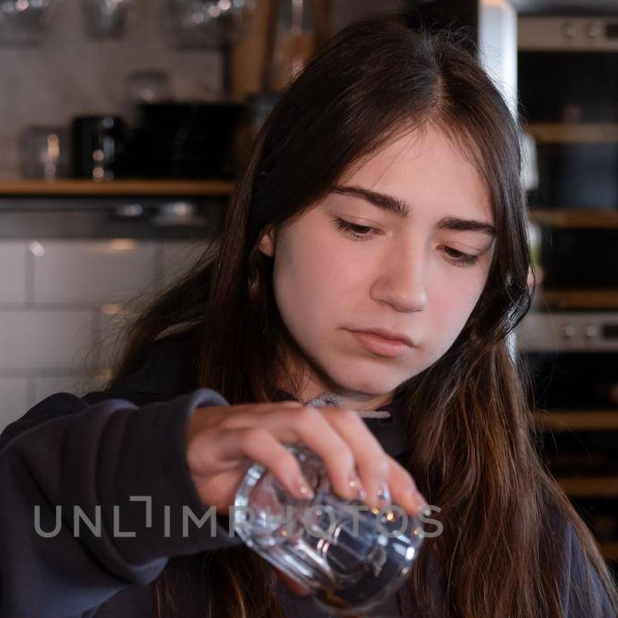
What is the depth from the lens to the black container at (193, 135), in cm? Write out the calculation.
Opposite edges: (129, 140), (238, 140)
True size parallel to the image plane ≈ 18.2 cm
Apparent size = 238 − 129 = 109 px
Focal length ≈ 1570 px
Depth = focal length × true size / apparent size = 1570 × 18.2 / 109 = 262.1 cm
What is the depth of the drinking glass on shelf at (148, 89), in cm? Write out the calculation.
Opposite edges: (124, 92), (171, 92)
True size parallel to the image plane ≈ 8.0 cm
Apparent size = 171 − 124 = 47 px
Depth = focal length × true size / apparent size = 1570 × 8.0 / 47 = 267.2 cm
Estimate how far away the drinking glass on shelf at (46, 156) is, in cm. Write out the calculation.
Opposite edges: (43, 125), (43, 181)
True size parallel to the image plane ≈ 9.4 cm
Apparent size = 181 − 125 = 56 px
Depth = focal length × true size / apparent size = 1570 × 9.4 / 56 = 263.5 cm
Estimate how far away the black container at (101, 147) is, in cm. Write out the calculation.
Opposite edges: (98, 114), (98, 181)
True size parallel to the image plane ≈ 11.1 cm
Apparent size = 181 − 114 = 67 px
Depth = focal length × true size / apparent size = 1570 × 11.1 / 67 = 260.1 cm
